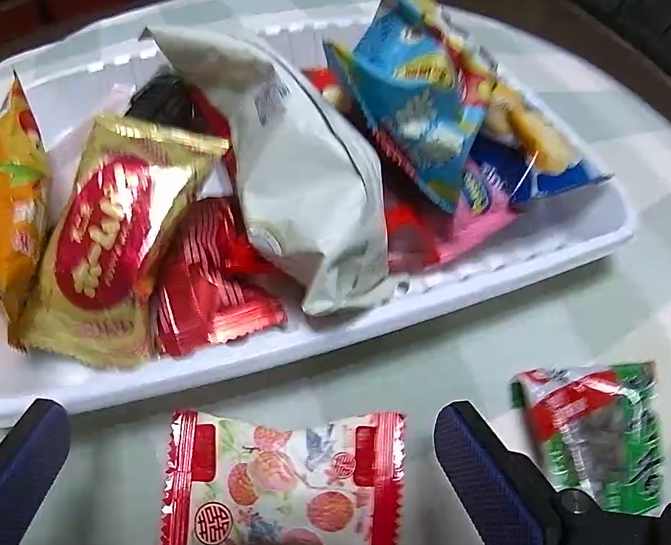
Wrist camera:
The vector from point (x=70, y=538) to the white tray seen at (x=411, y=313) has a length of 12.7 cm.
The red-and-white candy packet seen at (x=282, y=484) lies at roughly 11.3 cm from the camera.
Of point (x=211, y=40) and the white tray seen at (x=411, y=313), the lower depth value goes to the white tray seen at (x=411, y=313).
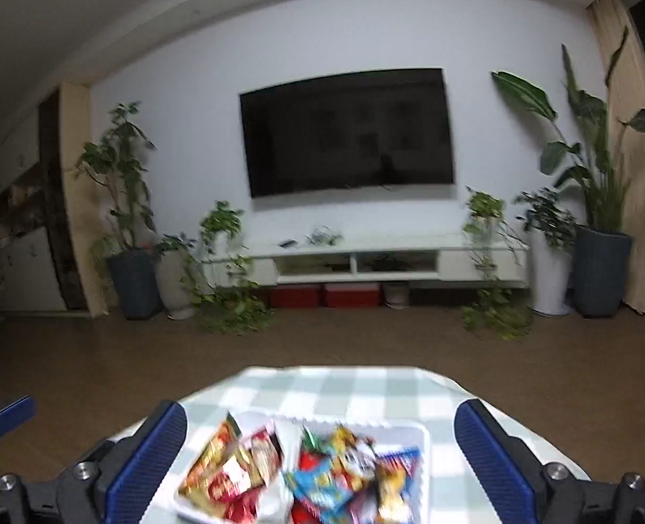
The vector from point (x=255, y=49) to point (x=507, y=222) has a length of 206.4 cm.
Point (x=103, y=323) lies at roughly 227.0 cm from the camera.
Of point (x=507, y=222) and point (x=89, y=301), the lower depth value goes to point (x=507, y=222).
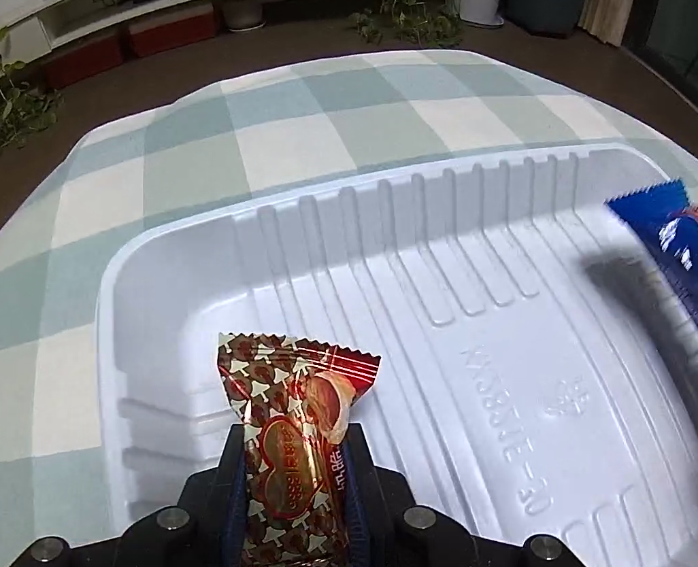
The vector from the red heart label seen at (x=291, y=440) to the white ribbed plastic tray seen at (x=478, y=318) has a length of 8.8 cm.
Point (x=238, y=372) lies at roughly 10.8 cm from the camera.
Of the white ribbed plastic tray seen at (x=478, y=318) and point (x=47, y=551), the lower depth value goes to point (x=47, y=551).
